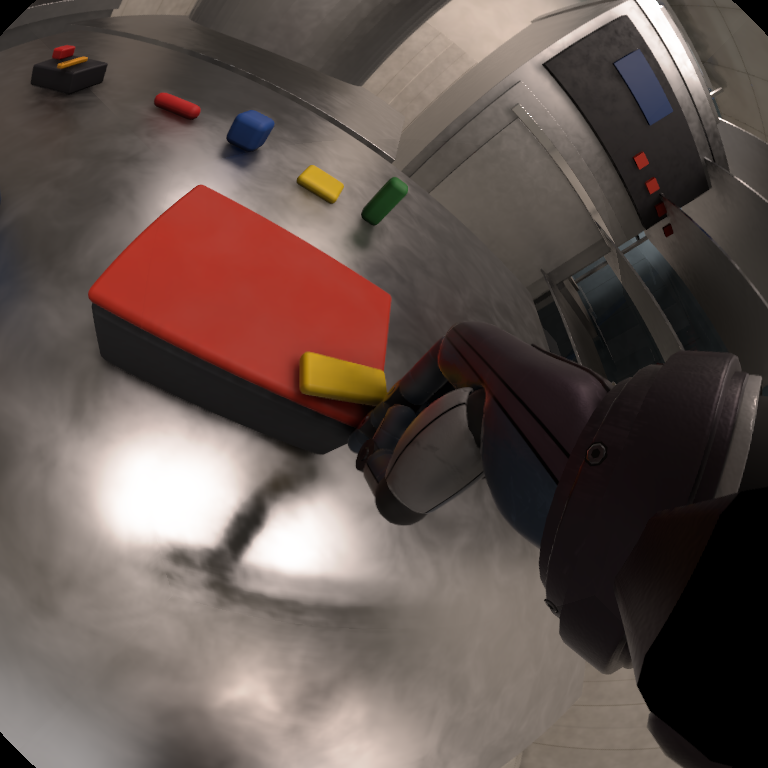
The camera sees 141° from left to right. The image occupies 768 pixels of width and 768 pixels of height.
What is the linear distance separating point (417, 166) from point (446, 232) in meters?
1.115

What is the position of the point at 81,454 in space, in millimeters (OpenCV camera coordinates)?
(-157, 37, 105)

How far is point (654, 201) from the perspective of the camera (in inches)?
43.22

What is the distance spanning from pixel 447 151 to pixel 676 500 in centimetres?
167.0

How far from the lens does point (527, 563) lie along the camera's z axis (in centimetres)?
30.2

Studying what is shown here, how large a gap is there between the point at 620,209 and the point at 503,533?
199.4cm

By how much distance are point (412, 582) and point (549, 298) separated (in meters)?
2.164

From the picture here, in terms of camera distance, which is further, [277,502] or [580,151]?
[580,151]

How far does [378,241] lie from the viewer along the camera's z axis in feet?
1.219

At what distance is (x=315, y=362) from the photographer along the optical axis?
0.138 meters

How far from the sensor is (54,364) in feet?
0.346

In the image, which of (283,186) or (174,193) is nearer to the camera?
(174,193)

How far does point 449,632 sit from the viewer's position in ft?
0.653

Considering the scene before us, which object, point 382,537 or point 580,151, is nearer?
point 382,537

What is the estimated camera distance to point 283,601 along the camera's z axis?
0.143 m

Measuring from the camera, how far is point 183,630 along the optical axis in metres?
0.101

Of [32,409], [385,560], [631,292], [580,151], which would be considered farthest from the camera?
[631,292]

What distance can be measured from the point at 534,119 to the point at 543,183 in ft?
1.168

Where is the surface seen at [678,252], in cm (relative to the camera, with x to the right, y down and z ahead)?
(197.4, -88.2, 129.2)

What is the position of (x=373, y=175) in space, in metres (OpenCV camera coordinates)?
(-0.019, -0.373, 0.473)

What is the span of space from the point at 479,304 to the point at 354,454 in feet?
1.244

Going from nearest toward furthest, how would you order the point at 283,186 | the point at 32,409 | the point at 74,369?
the point at 32,409 < the point at 74,369 < the point at 283,186

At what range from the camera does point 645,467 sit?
28 millimetres
